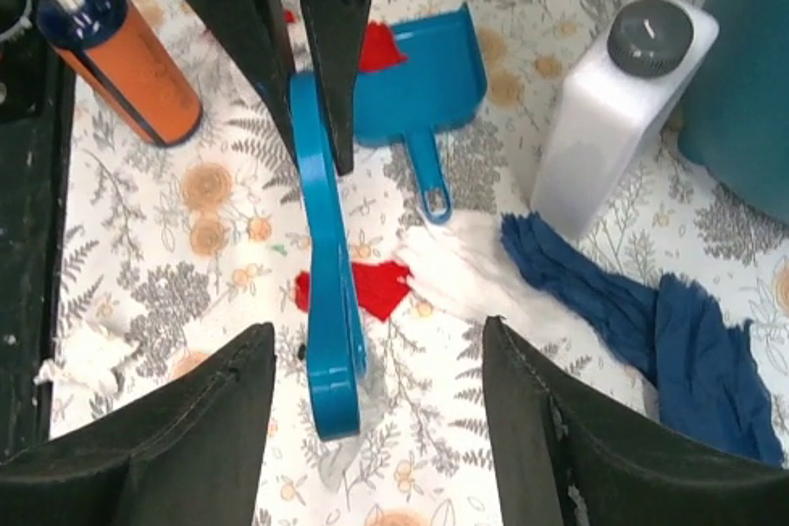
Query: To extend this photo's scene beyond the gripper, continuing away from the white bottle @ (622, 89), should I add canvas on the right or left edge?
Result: Left
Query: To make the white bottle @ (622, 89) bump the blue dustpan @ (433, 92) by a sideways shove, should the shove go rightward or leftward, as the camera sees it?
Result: Leftward
